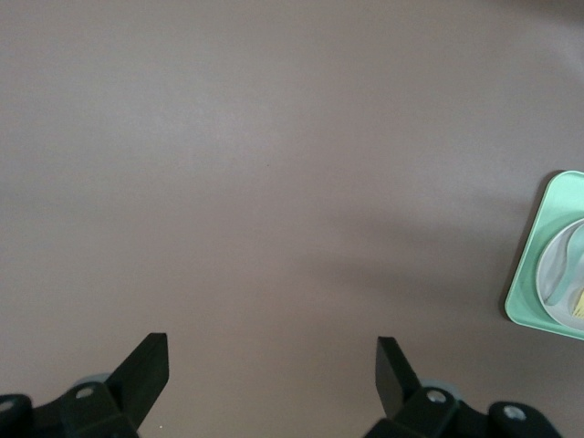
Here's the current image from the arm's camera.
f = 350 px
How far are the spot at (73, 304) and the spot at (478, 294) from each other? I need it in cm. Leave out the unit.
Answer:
69.5
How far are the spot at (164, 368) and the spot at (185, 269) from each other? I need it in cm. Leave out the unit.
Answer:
46.5
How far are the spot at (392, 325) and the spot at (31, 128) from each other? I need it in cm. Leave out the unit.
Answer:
67.9
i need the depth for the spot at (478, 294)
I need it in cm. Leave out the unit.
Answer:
59.9
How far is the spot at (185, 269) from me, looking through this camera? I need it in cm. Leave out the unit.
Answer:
59.5
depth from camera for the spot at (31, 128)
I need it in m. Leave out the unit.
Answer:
0.565
